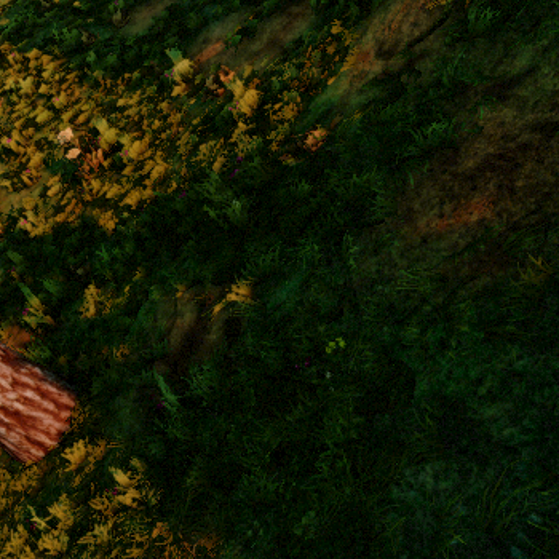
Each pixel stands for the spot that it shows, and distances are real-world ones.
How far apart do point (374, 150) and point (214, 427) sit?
7.20 feet

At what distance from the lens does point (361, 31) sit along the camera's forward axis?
483 centimetres

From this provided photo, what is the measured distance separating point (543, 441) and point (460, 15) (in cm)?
296

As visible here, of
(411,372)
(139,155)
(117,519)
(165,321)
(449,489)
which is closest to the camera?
(449,489)

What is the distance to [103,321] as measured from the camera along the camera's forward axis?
5199 millimetres

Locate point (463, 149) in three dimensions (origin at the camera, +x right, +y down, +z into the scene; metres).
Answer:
(1.01, -0.72, 3.12)

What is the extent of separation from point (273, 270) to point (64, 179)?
5484mm

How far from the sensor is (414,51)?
4001 millimetres

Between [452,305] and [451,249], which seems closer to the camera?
[452,305]

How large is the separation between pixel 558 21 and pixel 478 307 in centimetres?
156

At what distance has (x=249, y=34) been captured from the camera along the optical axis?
7.20m

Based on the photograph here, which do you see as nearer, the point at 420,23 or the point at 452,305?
the point at 452,305

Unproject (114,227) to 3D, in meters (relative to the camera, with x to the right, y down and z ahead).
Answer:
(-2.14, -0.65, 6.38)

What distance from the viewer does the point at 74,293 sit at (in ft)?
19.9

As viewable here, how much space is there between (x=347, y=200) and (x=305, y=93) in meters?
1.93

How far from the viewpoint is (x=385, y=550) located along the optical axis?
2186 mm

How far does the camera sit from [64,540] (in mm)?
3404

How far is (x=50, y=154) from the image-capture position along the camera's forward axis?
8505 mm

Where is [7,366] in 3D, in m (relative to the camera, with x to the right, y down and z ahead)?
(-2.43, 0.78, 4.21)

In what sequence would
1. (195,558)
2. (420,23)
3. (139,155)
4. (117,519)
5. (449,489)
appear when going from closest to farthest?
(449,489) < (195,558) < (117,519) < (420,23) < (139,155)

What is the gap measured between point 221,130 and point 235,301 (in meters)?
2.77

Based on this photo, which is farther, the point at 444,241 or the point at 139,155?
the point at 139,155

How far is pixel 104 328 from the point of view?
5.17 metres
